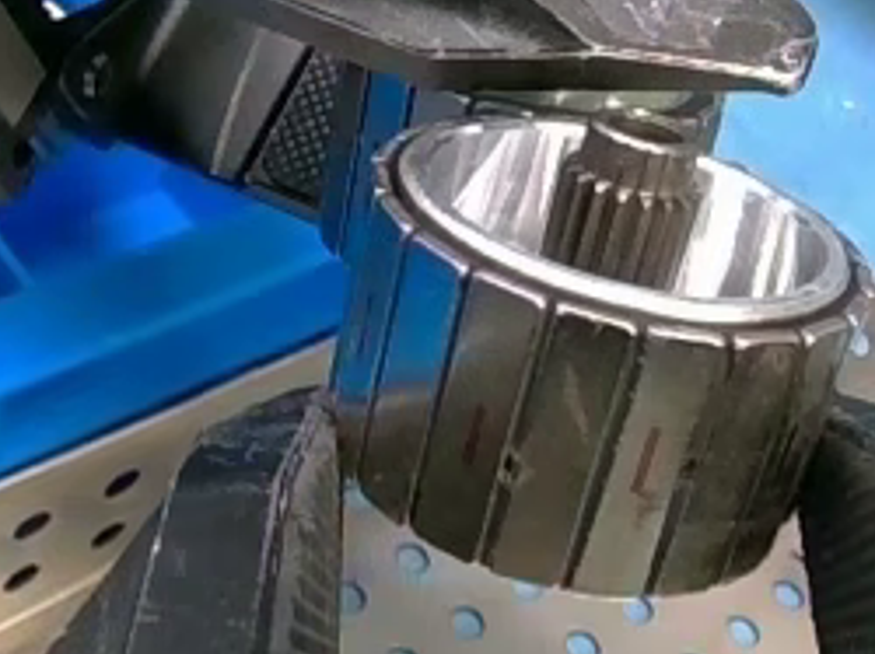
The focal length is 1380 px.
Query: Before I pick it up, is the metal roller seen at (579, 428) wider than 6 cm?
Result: Nope.
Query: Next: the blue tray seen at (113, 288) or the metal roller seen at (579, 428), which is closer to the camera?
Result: The metal roller.
